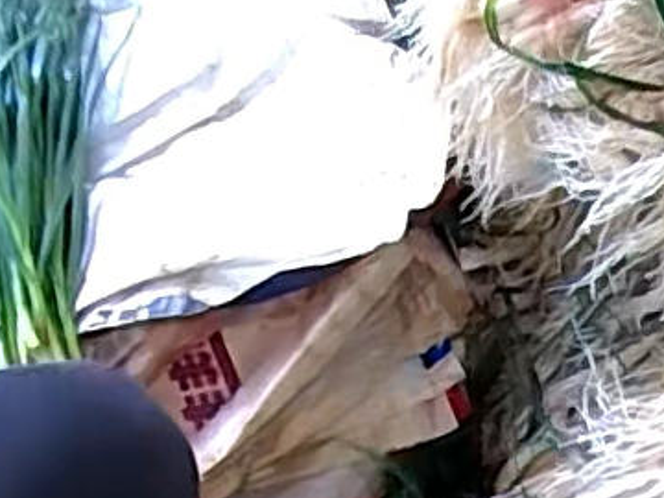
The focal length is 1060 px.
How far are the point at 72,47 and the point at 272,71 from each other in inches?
9.05

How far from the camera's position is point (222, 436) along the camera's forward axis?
2.128 feet

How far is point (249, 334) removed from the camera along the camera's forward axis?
0.74 meters

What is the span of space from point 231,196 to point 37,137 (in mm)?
165

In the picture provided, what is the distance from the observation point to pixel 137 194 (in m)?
0.81

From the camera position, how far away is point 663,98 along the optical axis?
1.743 feet

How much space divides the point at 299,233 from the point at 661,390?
1.050ft

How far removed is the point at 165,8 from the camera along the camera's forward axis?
96.0 cm

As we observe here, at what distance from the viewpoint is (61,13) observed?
932 mm

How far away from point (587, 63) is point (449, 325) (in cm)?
21.3

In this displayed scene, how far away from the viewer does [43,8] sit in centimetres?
93.9

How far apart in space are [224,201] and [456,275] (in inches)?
7.81

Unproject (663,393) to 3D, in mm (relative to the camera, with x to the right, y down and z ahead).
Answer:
(165, 72, 521)

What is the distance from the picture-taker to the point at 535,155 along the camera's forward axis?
587 mm

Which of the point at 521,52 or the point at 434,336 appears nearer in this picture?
the point at 521,52

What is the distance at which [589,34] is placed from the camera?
0.53m

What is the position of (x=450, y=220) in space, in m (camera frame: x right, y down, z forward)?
(0.083, -0.020, 0.732)

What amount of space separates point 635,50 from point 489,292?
23.7 centimetres

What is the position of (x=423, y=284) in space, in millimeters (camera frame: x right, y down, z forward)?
(61, 23, 696)
